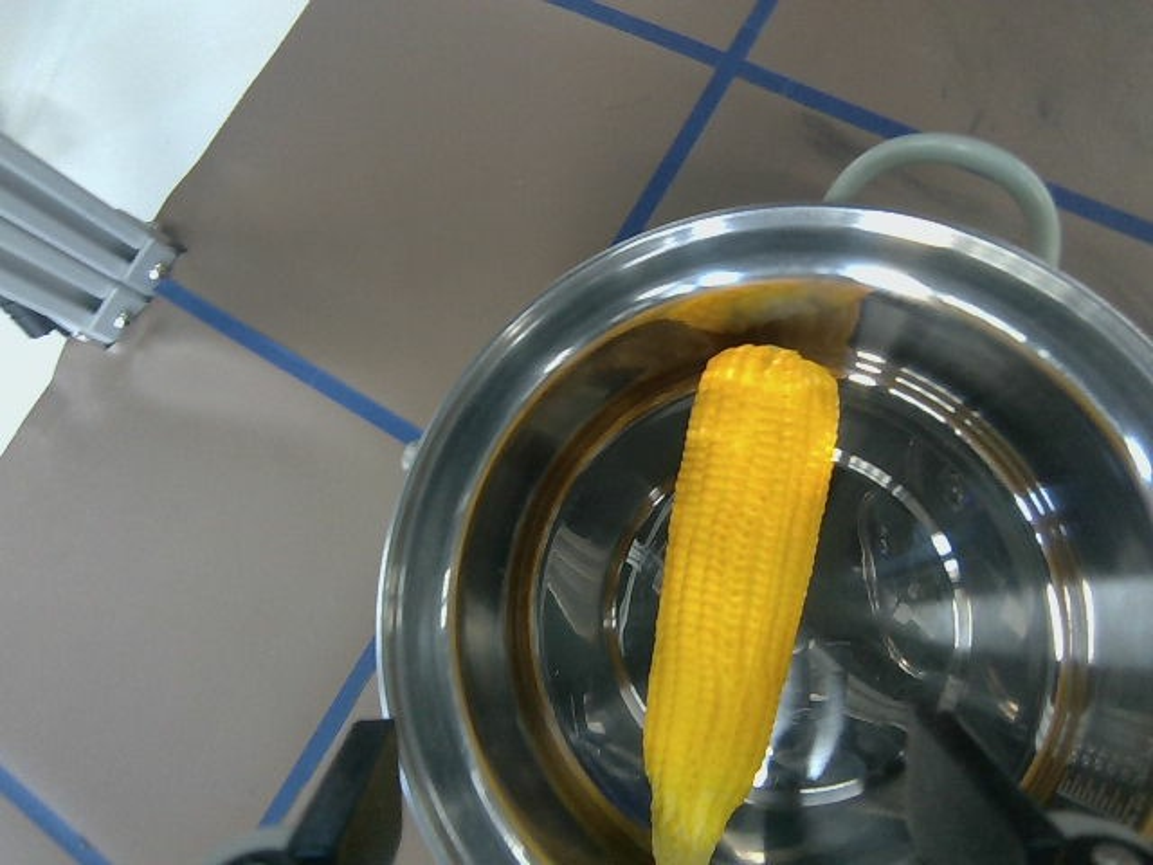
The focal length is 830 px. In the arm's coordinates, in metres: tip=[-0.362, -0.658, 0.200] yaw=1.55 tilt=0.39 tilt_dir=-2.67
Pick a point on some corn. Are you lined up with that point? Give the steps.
Corn: at (762, 424)
Going straight down, the gripper lands at: (688, 695)
Error right in the picture: about 0.028 m
Error up in the picture: about 0.086 m
Picture right, in the arm's axes = (cos(yaw), sin(yaw)) = (cos(1.55), sin(1.55)) = (0.021, 1.000)
Picture up, in the arm's axes = (-sin(yaw), cos(yaw)) = (-1.000, 0.021)
Move = error right * picture right + error up * picture up = 0.028 * (0.021, 1.000) + 0.086 * (-1.000, 0.021) = (-0.085, 0.030) m
Target = tip + move = (-0.362, -0.658) + (-0.085, 0.030) = (-0.447, -0.628) m
Distance to move = sqrt((-0.085)^2 + 0.030^2) = 0.090 m
Lined up (within 0.02 m)? 0.090 >= 0.02, so no
